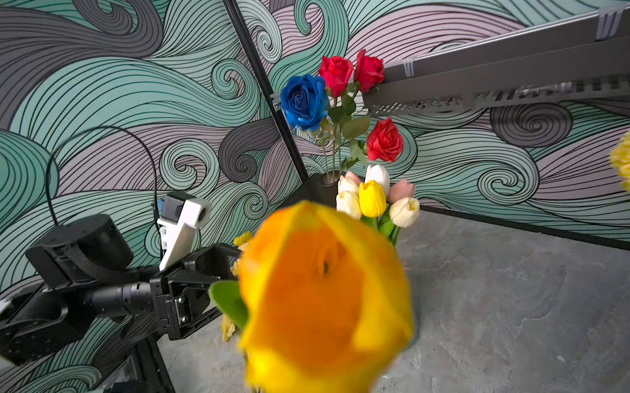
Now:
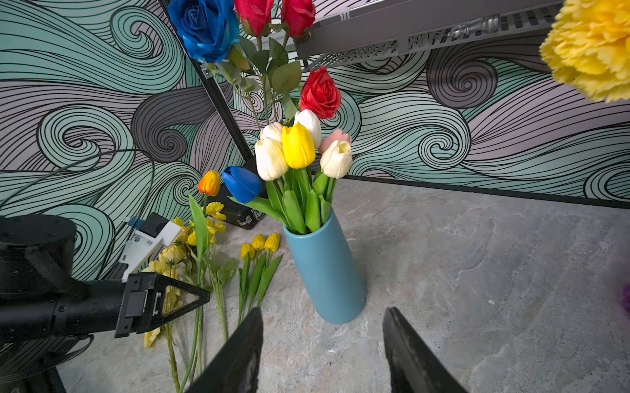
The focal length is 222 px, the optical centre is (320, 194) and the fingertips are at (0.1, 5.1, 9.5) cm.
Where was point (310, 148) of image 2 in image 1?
[383, 202]
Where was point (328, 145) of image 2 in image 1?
[397, 196]
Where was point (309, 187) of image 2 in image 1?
[377, 231]
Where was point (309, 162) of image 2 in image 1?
[381, 213]
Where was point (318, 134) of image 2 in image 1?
[387, 185]
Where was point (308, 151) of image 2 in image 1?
[382, 205]
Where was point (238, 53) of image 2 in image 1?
[326, 121]
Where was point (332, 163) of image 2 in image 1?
[401, 216]
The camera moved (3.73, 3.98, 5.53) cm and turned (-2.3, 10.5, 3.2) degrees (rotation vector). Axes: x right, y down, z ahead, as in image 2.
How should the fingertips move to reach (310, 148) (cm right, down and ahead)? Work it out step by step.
Same point in image 1: (383, 202)
Lens distortion: small, but non-square pixels can throw off triangulation
Estimated depth ~ 23.2 cm
Right of the camera ~ -1.1 cm
Down from the camera ~ -4.5 cm
Offset = (right, down, depth) - fingertips = (-1.1, -4.5, 23.2) - (0.1, 5.1, 9.5) = (-1.2, -9.6, 13.7) cm
Between the fingers? no
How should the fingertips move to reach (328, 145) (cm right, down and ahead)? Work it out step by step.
Same point in image 1: (397, 196)
Lens distortion: small, but non-square pixels can throw off triangulation
Estimated depth ~ 26.5 cm
Right of the camera ~ 0.9 cm
Down from the camera ~ -5.5 cm
Offset = (right, down, depth) - fingertips = (0.9, -5.5, 26.5) - (0.1, 5.1, 9.5) = (0.8, -10.6, 17.0) cm
Between the fingers? no
